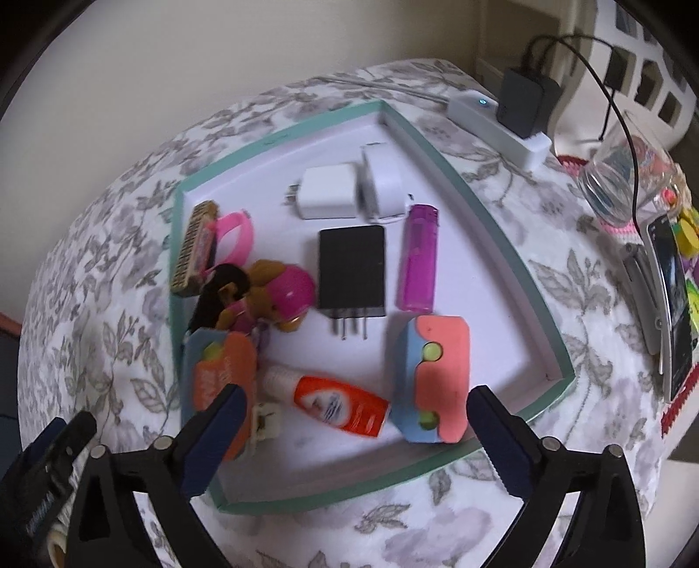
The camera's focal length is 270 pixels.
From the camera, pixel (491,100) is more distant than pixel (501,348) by 47 millimetres.
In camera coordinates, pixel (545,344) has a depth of 135 millimetres.
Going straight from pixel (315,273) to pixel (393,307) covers 59 millimetres.
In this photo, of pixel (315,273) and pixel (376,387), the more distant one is pixel (315,273).
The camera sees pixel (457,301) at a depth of 165 millimetres.
